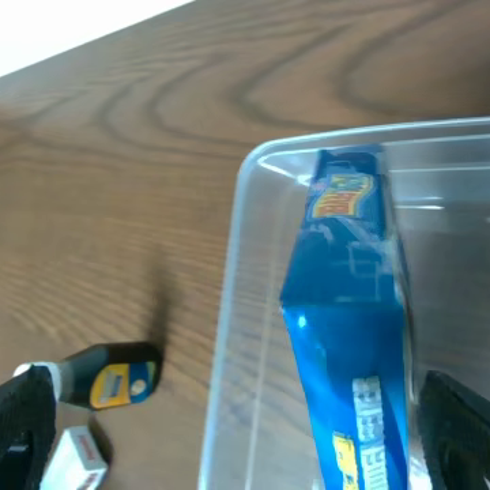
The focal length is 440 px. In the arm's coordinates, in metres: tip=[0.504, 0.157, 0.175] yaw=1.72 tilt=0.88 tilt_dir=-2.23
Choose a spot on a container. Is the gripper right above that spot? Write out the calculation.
Container: at (479, 219)
Going straight down, the gripper lands at: (458, 353)
Offset right in the picture: about 0.015 m
Offset up in the picture: about 0.069 m
Picture right, in the arm's axes = (cos(yaw), sin(yaw)) = (cos(1.72), sin(1.72)) = (-0.149, 0.989)
Picture up, in the arm's axes = (-sin(yaw), cos(yaw)) = (-0.989, -0.149)
Move = offset right * picture right + offset up * picture up = 0.015 * (-0.149, 0.989) + 0.069 * (-0.989, -0.149) = (-0.070, 0.005) m
New position = tip + move = (0.504, 0.157) + (-0.070, 0.005) = (0.434, 0.162) m
Length of the move = sqrt((-0.070)^2 + 0.005^2) = 0.070 m
Lined up (within 0.02 m)? 0.070 >= 0.02, so no
